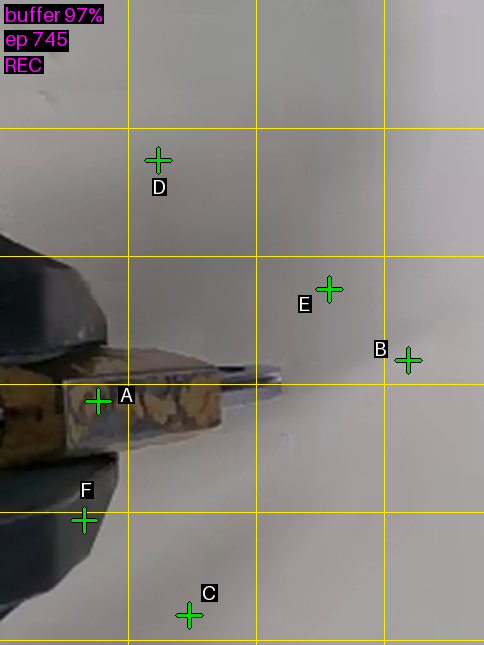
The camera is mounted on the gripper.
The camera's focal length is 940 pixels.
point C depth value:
8.8 inches.
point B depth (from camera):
12.3 inches.
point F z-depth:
3.4 inches.
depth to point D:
9.4 inches.
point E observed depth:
11.1 inches.
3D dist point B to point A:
9.0 inches.
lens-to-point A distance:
3.6 inches.
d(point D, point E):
2.8 inches.
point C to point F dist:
5.7 inches.
